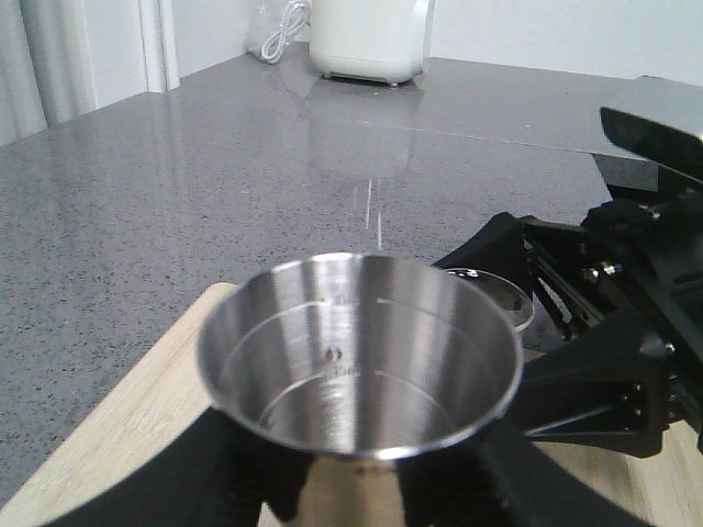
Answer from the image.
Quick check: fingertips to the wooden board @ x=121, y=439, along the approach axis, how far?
The wooden board @ x=121, y=439 lies ahead of the gripper tips, along the gripper axis, by 93 mm.
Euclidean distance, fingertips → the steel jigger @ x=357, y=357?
Distance from the fingertips to the steel jigger @ x=357, y=357: 16 mm.
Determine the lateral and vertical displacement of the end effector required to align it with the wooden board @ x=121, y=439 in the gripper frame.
Aligning the claw with the wooden board @ x=121, y=439 in the gripper frame takes 97 mm left and 89 mm down.
